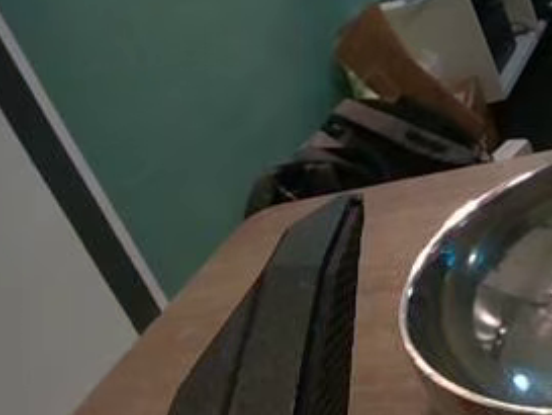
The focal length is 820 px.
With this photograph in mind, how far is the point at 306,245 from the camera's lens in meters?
0.094

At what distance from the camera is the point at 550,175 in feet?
1.116

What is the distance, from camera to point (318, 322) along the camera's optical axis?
8.0cm

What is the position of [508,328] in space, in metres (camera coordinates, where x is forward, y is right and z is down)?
(0.316, 0.091, 0.048)

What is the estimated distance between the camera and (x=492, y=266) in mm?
332

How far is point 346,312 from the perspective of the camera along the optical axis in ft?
0.298

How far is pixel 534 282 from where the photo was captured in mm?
323

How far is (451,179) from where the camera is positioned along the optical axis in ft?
1.829

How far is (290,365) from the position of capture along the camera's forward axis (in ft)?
0.247

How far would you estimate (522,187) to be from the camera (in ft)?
1.119
